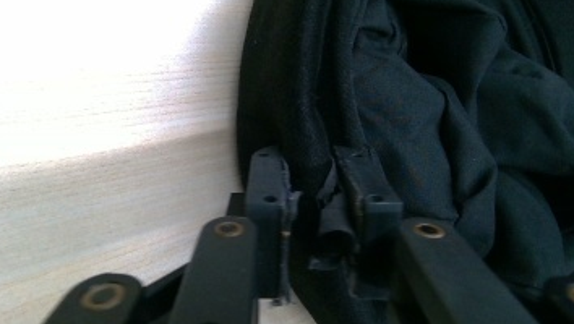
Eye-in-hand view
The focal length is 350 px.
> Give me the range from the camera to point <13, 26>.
About 0.097 m from the camera.
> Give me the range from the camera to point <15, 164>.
About 0.094 m from the camera.
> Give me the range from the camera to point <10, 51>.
About 0.096 m from the camera.
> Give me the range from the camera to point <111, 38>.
About 0.112 m from the camera.
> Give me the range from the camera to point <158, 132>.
About 0.117 m from the camera.
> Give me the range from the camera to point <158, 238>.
About 0.113 m from the camera.
